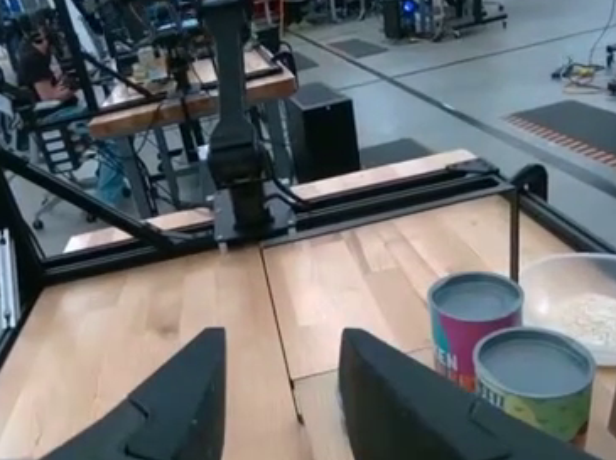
Operator: How far ahead of your fingertips is the can @ (535,366), counting only the way the gripper faces? In centimeters, please. Digits only.
Robot: 18.6
Operator: Calculate the gripper-frame translation, excluding approach, that aligns the gripper with the can @ (535,366). In centimeters, please.
Robot: right by 16.8, then down by 11.6
